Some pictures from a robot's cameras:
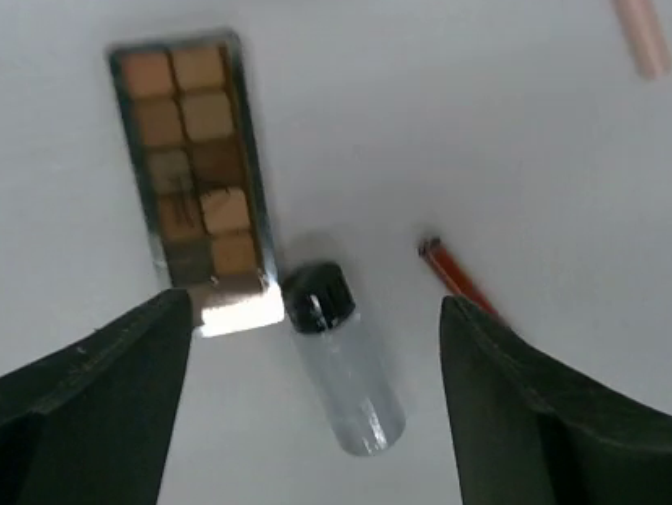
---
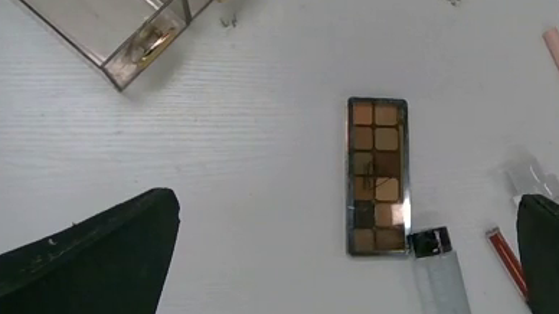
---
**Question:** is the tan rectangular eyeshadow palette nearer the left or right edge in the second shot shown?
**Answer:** right

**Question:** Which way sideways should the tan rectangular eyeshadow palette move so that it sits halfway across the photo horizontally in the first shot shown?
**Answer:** right

